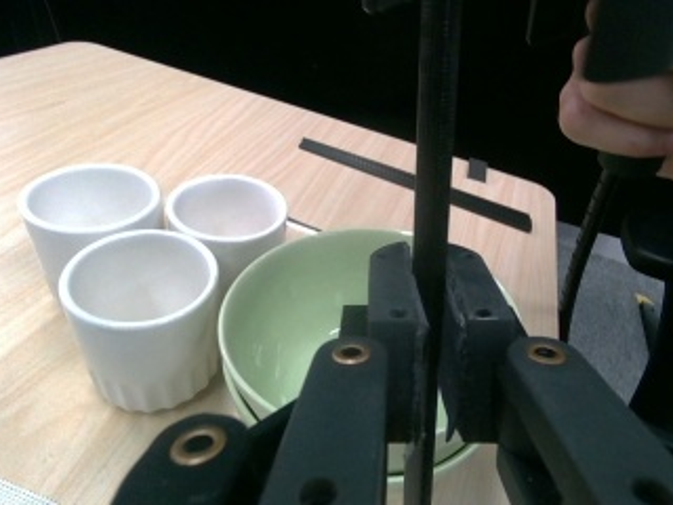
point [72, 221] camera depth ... 26.6 centimetres
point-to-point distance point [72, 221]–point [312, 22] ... 96.7 centimetres
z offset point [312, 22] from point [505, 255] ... 70.0 centimetres
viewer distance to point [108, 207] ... 27.3 centimetres
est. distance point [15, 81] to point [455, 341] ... 55.5 centimetres
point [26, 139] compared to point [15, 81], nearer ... Point [26, 139]
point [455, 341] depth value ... 7.9 centimetres
